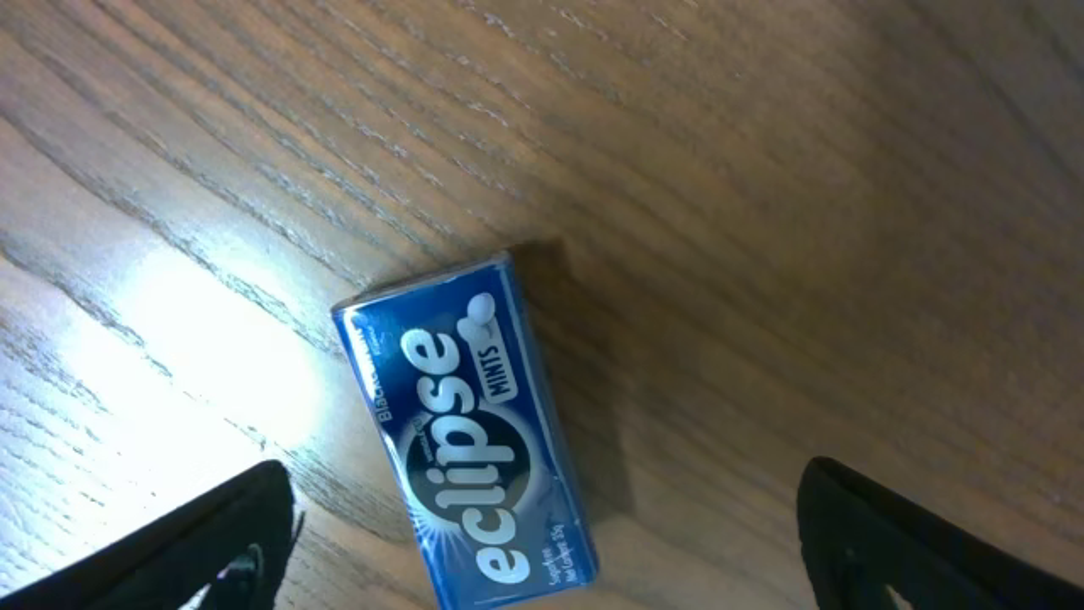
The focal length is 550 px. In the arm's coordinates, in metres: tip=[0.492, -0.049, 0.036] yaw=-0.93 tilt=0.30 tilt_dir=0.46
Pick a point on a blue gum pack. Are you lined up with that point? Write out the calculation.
Blue gum pack: pixel (434, 332)
Going straight down, the gripper lands at: (530, 453)
Error right in the picture ≈ -0.020 m
Error up in the picture ≈ 0.027 m
Picture right, in the arm's axes = (cos(yaw), sin(yaw)) = (cos(-0.93), sin(-0.93)) = (0.598, -0.802)
Picture up, in the arm's axes = (-sin(yaw), cos(yaw)) = (0.802, 0.598)
Move = error right × picture right + error up × picture up = -0.020 × (0.598, -0.802) + 0.027 × (0.802, 0.598) = (0.010, 0.032) m
Target = tip + move = (0.492, -0.049) + (0.010, 0.032) = (0.502, -0.017) m
Distance to move = √(0.010² + 0.032²) = 0.034 m
Lined up (within 0.02 m)? 0.034 ≥ 0.02, so no
